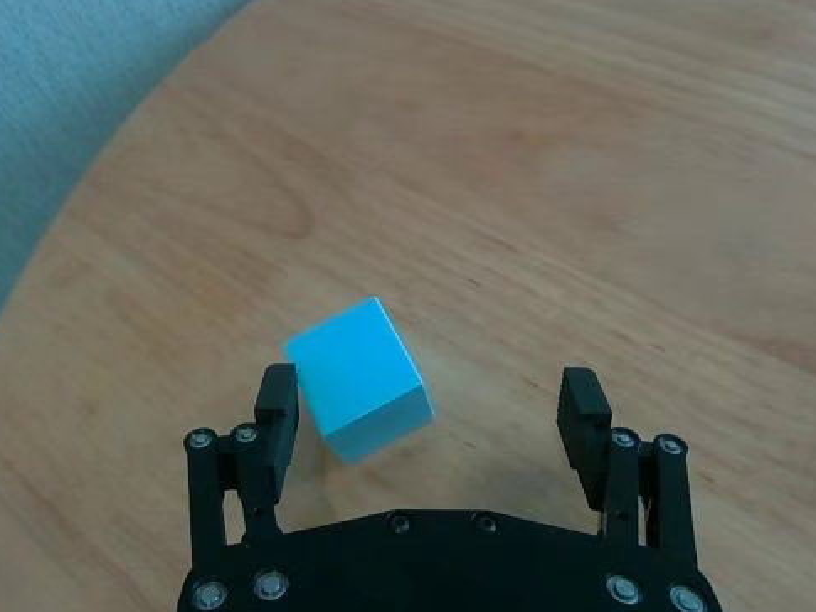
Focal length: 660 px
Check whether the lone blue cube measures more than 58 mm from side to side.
No.
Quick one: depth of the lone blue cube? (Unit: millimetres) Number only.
175
